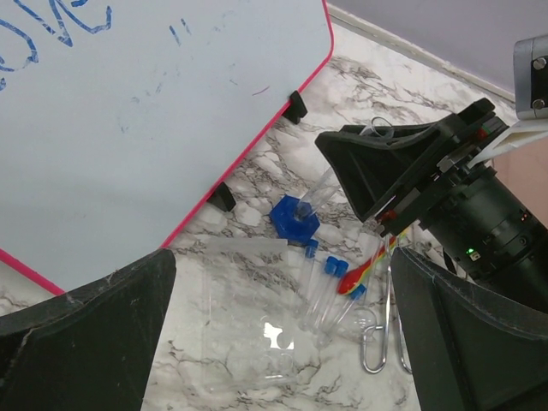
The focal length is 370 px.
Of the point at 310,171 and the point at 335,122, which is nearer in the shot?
the point at 310,171

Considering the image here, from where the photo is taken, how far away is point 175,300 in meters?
0.350

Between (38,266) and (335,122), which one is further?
(335,122)

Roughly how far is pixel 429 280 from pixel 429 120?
50.1 cm

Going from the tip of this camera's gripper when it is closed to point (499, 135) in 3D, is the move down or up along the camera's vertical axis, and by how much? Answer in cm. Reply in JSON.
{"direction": "up", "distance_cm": 6.0}

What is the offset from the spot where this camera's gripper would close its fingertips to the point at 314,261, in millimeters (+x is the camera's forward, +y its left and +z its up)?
(256, -41, -41)

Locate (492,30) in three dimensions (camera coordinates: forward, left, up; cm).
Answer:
(56.4, -34.9, 28.0)

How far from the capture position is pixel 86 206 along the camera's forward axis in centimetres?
28.2

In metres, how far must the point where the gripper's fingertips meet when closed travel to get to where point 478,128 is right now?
0.149

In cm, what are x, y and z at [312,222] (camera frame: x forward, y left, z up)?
(40.8, -4.4, -1.9)

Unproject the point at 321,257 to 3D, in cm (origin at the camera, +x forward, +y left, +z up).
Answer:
(40.9, -5.3, -5.8)

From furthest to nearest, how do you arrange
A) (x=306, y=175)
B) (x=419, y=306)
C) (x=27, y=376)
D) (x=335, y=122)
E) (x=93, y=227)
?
1. (x=335, y=122)
2. (x=306, y=175)
3. (x=93, y=227)
4. (x=419, y=306)
5. (x=27, y=376)

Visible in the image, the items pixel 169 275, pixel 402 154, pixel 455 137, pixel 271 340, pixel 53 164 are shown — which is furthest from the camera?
pixel 271 340

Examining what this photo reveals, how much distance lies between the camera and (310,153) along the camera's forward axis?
45.6 cm

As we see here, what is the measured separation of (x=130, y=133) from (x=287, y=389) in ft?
0.876

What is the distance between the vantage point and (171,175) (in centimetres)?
33.3

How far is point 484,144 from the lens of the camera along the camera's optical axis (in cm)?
20.5

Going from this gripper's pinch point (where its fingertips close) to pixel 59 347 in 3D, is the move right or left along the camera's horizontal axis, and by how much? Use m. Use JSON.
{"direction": "left", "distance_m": 0.049}

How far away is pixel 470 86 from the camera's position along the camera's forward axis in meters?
0.611

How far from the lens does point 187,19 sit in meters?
0.314

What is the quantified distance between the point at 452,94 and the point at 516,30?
0.135 meters

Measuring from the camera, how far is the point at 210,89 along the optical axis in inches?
13.62

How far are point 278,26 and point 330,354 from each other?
1.143 ft

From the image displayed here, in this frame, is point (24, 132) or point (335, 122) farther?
point (335, 122)

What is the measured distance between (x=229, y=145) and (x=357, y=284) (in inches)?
7.87

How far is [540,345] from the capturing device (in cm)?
5.7
